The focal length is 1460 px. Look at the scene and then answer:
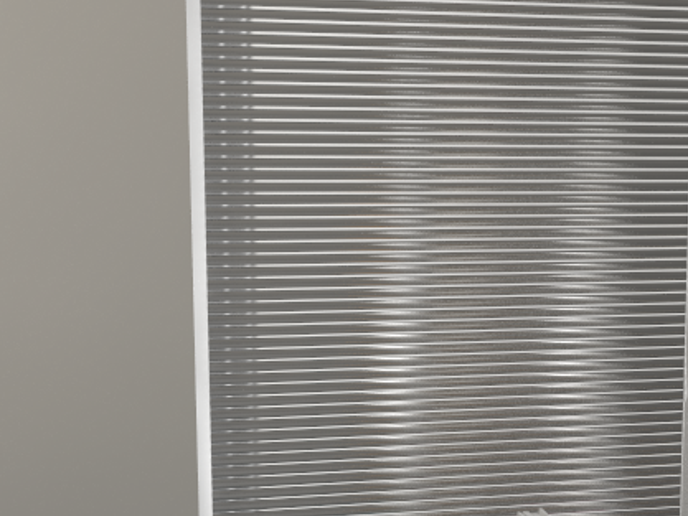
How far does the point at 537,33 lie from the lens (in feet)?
8.24

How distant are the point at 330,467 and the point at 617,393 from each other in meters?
0.53

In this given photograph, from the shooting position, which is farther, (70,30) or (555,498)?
(555,498)

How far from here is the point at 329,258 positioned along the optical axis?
249 centimetres

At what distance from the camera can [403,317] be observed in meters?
2.52

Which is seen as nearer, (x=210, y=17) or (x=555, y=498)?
(x=210, y=17)

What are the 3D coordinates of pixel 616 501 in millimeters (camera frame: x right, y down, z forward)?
(494, 444, 2612)

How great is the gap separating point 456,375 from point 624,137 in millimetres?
511

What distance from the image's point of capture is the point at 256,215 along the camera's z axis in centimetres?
247

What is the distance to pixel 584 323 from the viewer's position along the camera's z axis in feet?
8.43

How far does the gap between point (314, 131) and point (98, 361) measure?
0.52m

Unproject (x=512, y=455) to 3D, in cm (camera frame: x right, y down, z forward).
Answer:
(30, 35, 257)

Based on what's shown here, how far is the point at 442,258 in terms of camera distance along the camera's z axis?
2521 millimetres

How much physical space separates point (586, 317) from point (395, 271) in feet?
1.17

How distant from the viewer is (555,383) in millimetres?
2570

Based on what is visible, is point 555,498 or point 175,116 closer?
point 175,116

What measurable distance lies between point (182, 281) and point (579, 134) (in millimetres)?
731

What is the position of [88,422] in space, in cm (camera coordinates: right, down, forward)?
(-41, 27, 239)

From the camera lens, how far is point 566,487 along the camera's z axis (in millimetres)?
2593

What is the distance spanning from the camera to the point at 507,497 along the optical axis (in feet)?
8.46

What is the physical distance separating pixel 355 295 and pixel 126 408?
423mm
